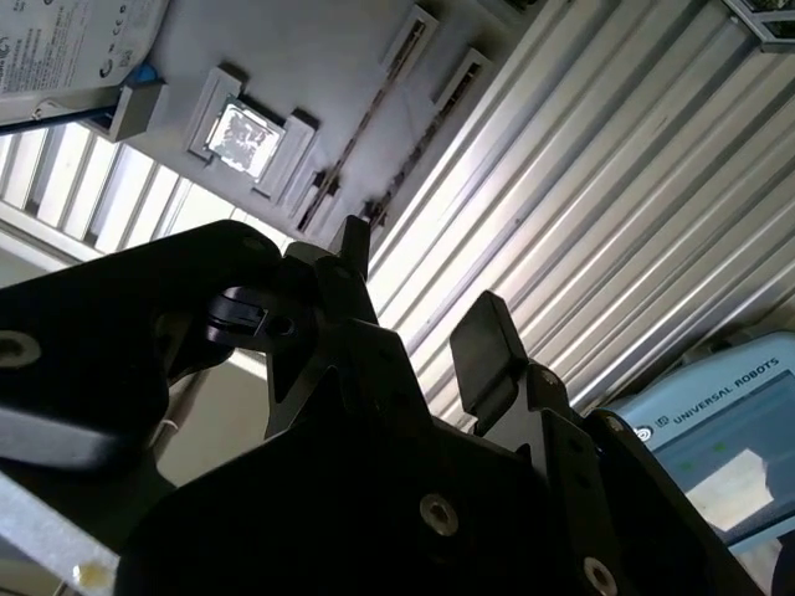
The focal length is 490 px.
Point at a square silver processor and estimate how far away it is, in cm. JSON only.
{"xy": [244, 139], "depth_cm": 28.7}
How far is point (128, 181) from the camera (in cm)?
31.9
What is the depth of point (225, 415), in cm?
42.3
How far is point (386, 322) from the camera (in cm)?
36.8
